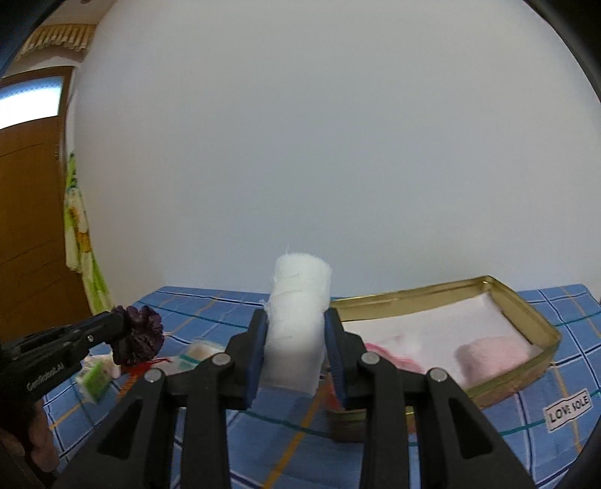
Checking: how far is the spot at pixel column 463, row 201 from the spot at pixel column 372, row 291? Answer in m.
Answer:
I'd say 0.222 metres.
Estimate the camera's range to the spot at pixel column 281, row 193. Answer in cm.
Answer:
Somewhere near 40.0 centimetres.
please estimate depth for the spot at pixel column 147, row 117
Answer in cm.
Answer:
The spot at pixel column 147, row 117 sits about 47.4 centimetres away.
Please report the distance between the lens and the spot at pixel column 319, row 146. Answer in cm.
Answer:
Approximately 34.6 centimetres.
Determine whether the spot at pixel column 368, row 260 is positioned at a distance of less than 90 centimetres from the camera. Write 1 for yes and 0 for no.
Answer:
1
